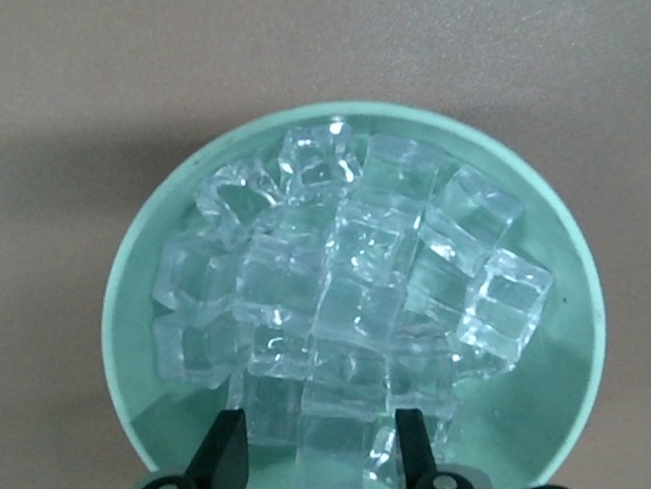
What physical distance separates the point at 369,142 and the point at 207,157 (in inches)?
1.67

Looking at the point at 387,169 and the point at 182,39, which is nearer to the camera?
the point at 387,169

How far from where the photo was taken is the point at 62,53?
183 mm

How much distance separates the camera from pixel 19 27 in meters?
0.182

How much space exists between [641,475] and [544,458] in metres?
0.093

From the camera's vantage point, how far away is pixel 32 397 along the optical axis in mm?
217

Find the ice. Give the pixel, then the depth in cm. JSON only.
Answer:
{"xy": [353, 293], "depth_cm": 16.2}

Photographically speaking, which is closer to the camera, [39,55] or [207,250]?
[207,250]

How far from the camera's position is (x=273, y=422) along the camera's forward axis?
0.554 feet

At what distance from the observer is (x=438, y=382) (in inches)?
6.55

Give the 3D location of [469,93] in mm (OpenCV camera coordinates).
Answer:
(47, -50, 180)

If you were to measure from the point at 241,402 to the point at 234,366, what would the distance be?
11mm

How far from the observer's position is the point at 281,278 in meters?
0.161

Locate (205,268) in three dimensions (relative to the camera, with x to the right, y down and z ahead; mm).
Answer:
(-34, 7, 162)

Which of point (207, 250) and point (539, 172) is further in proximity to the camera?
point (539, 172)

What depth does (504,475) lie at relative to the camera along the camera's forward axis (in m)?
0.161

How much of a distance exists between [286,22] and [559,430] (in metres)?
0.148

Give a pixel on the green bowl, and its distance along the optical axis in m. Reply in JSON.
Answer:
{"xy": [567, 363], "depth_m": 0.153}

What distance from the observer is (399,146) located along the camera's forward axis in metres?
0.148
